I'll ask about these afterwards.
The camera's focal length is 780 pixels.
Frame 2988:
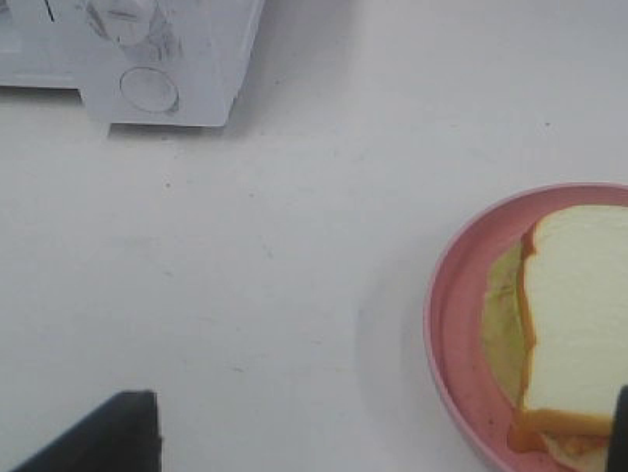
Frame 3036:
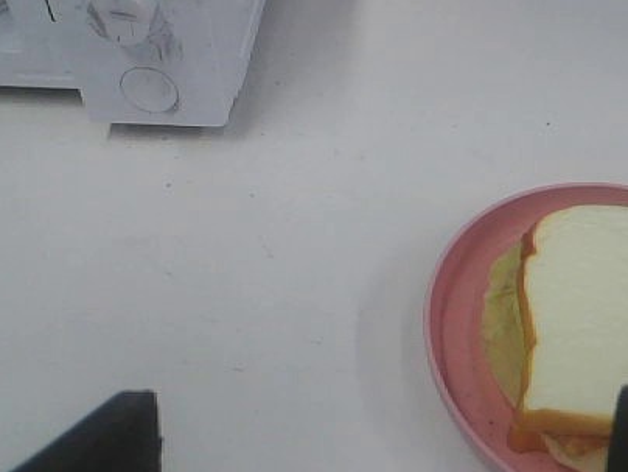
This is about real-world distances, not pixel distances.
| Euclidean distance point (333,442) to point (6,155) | 0.31 m |
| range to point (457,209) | 0.49 m |
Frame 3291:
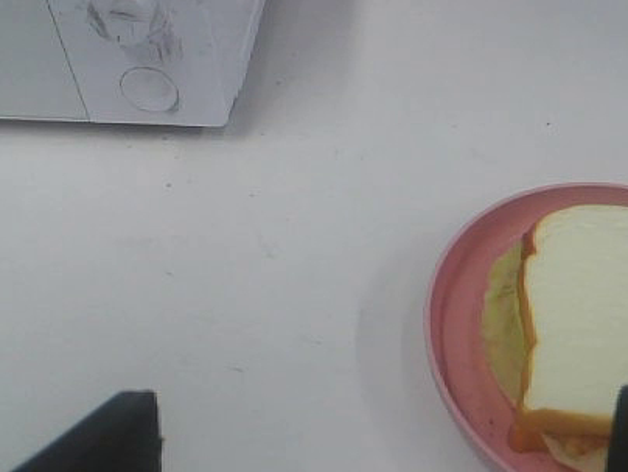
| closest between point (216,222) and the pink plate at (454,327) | the pink plate at (454,327) |
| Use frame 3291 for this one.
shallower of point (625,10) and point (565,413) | point (565,413) |
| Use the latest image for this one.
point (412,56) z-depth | 0.60 m |
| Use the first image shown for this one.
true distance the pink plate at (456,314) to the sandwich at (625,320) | 0.09 m |
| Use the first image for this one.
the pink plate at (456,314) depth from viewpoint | 0.42 m |
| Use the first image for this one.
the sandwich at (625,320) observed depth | 0.36 m |
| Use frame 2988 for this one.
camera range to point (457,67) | 0.59 m |
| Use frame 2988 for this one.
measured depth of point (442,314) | 0.42 m |
